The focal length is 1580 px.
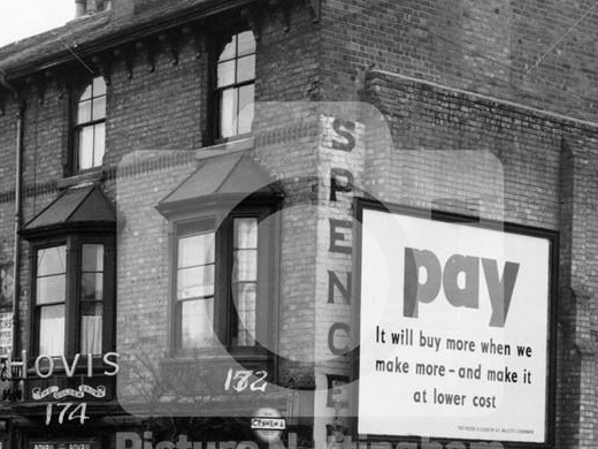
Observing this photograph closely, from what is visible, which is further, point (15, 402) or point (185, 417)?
point (15, 402)

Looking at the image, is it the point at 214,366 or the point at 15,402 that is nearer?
the point at 214,366

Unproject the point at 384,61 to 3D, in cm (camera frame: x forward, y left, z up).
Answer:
(2215, -120, 227)

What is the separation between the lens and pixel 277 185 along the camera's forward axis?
2170cm

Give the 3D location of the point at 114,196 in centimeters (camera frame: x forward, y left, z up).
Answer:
(2503, 292, 44)

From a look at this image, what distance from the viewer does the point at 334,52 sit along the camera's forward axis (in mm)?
21582

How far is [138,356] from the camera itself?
22755mm

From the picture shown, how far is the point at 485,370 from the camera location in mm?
22181

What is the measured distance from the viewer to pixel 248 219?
2201cm

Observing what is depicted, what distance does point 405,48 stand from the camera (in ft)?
73.8

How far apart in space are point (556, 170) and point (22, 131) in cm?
935

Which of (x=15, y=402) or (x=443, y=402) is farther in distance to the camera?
(x=15, y=402)

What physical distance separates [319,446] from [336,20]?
5.79 meters

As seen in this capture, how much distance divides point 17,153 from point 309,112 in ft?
25.3

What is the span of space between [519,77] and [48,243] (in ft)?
26.2

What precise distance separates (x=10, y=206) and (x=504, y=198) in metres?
9.12

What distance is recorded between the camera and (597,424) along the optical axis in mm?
23769

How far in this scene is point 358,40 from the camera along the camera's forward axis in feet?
71.8

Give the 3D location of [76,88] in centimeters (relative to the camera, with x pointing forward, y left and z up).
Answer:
(2638, 370, 226)

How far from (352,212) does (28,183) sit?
787cm

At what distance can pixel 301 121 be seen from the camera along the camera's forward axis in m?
21.6
